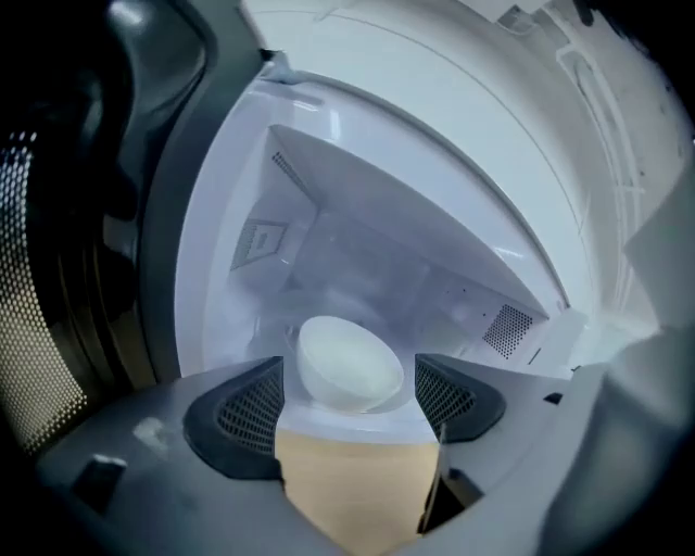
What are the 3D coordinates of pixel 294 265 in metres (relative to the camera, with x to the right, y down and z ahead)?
(-0.111, -0.020, 0.317)

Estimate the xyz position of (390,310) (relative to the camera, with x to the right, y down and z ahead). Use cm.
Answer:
(8.9, 7.7, 35.7)

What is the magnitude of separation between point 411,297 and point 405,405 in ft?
0.80

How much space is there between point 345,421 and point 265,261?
0.675ft

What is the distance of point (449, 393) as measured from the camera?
5.6 cm

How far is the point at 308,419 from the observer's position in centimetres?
10.3

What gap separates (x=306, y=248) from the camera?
0.32 m

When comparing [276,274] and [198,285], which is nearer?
[198,285]

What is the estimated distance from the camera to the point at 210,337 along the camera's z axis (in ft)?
0.25

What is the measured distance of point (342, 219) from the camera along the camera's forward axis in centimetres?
31.2

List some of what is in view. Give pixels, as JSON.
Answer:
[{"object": "white bowl", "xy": [350, 363]}]

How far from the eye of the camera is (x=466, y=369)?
5.7 cm

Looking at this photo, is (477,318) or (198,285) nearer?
(198,285)

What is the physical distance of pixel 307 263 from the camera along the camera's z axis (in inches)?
12.79

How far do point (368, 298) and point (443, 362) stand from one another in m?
0.29

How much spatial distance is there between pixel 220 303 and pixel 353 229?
274 millimetres

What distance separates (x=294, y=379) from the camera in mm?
125

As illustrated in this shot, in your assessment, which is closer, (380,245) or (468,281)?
(468,281)
